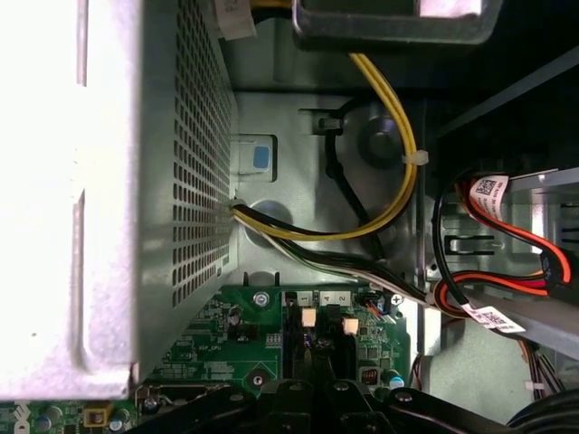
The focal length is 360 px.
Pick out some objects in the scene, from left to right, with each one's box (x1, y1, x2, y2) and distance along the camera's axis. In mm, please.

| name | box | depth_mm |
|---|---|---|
| green circuit board | [0, 286, 410, 434] | 190 |
| yellow cable | [233, 0, 417, 241] | 123 |
| black cable | [233, 204, 338, 235] | 174 |
| black cable | [275, 239, 425, 300] | 191 |
| black plastic part | [292, 0, 502, 52] | 52 |
| black cable | [325, 131, 385, 260] | 204 |
| white cable tie | [402, 150, 429, 165] | 128 |
| black cable | [432, 169, 471, 306] | 137 |
| black cable | [508, 390, 579, 426] | 145 |
| white cable tie | [525, 381, 546, 392] | 159 |
| black plastic part | [540, 249, 579, 306] | 129 |

